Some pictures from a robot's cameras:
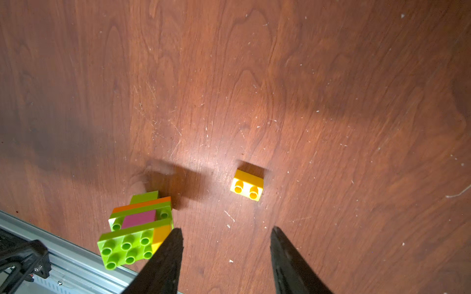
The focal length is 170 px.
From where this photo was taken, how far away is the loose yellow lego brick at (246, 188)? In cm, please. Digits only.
17.0
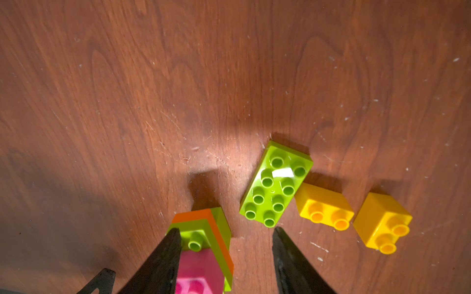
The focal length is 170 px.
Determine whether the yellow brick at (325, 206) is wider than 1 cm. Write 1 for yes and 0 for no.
1
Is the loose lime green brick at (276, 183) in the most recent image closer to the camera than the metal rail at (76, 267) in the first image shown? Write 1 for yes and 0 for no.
1
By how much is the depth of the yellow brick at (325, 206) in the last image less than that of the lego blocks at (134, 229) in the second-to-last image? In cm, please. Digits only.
5.3
